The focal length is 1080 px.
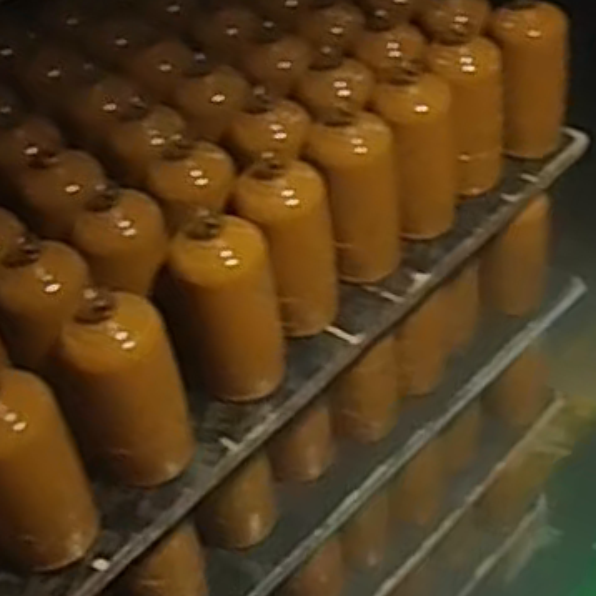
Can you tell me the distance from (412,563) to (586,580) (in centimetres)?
37.9

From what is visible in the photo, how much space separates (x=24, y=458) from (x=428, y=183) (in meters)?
0.48

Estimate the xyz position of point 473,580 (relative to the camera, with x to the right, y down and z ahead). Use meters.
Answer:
(0.242, 0.387, 1.501)

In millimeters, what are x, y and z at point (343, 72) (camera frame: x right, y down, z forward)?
(46, -228, 1075)

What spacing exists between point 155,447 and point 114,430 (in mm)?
47

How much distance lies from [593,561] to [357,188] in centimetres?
87.4

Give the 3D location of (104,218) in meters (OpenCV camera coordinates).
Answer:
(-0.167, -0.069, 0.933)

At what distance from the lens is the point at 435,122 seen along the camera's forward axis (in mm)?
1027

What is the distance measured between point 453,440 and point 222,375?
44.9 cm

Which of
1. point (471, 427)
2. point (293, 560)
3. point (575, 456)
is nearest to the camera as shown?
point (293, 560)

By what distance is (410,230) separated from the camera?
107.9cm

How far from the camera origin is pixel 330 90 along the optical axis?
3.496 ft

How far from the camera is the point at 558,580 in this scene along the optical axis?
158.0 centimetres

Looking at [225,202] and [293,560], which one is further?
[293,560]

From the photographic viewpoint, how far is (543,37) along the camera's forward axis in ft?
3.61

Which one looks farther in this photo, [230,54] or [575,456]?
[575,456]

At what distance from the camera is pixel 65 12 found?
1237 millimetres

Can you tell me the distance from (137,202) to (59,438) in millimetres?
222

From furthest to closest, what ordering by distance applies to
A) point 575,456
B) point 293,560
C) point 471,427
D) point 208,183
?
point 575,456
point 471,427
point 293,560
point 208,183

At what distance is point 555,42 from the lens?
110.3 cm

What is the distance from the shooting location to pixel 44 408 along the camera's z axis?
0.80 metres

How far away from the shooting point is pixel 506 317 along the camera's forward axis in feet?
4.13
